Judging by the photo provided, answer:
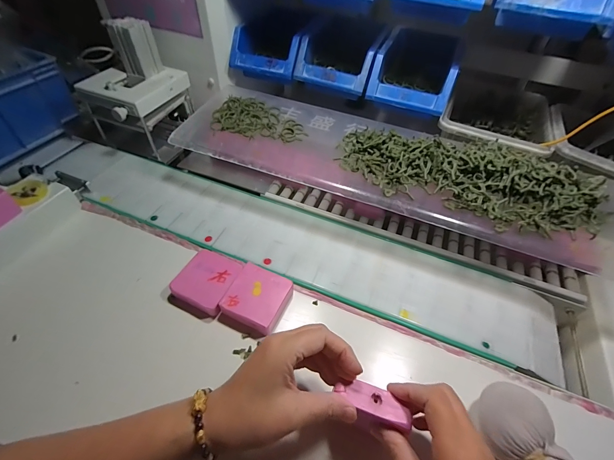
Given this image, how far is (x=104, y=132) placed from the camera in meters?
0.563

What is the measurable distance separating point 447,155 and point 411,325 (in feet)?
0.713

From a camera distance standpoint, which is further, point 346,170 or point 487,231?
point 346,170

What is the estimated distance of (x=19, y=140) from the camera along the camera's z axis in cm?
52.6

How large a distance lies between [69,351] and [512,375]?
628 mm

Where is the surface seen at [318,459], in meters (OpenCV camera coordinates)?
(0.011, 0.215, 0.290)

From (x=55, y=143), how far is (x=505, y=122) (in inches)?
32.49

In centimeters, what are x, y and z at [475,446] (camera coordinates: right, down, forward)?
(12.2, 15.7, 22.2)

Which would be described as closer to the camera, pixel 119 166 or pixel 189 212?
pixel 189 212

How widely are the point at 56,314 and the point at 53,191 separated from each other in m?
0.183

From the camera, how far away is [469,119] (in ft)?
1.748

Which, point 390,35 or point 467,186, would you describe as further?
point 390,35

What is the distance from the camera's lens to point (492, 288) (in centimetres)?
39.8

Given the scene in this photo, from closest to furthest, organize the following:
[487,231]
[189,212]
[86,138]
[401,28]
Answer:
1. [487,231]
2. [189,212]
3. [401,28]
4. [86,138]

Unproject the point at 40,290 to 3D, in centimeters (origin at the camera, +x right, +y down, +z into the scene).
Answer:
(-37.4, 8.4, 43.6)

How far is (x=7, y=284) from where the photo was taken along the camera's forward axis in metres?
0.402

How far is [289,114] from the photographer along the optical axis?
476 mm

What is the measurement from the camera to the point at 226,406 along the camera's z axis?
0.762 ft

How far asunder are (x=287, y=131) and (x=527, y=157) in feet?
1.027

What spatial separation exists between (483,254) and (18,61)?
83.0 cm

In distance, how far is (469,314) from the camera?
0.374 meters

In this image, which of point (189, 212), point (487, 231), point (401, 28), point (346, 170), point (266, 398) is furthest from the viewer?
point (401, 28)

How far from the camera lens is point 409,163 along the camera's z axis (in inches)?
15.29
